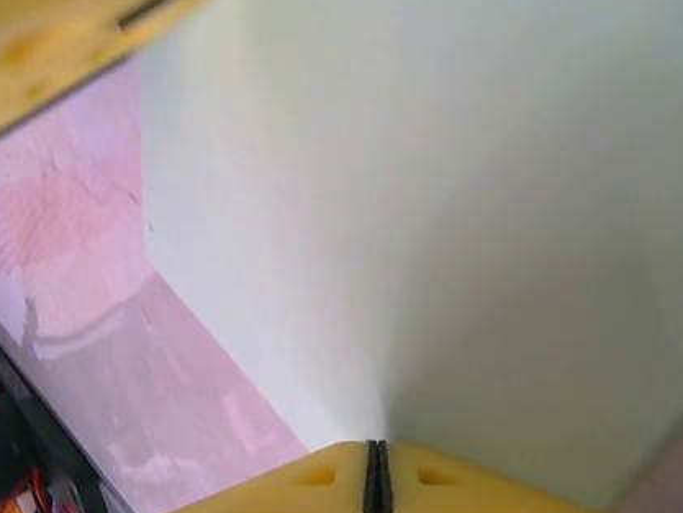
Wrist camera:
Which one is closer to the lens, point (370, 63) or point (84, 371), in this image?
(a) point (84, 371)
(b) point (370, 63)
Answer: (b) point (370, 63)
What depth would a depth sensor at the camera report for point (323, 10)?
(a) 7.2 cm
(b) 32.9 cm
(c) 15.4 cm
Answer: (a) 7.2 cm
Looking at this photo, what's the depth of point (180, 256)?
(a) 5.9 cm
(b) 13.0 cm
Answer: (b) 13.0 cm
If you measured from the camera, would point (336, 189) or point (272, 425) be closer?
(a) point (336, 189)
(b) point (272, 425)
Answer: (a) point (336, 189)
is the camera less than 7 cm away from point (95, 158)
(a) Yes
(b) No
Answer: (b) No
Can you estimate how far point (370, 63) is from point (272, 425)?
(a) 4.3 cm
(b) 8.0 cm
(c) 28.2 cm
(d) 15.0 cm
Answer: (b) 8.0 cm
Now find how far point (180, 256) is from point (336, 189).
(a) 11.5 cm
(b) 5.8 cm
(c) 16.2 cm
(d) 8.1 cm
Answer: (b) 5.8 cm
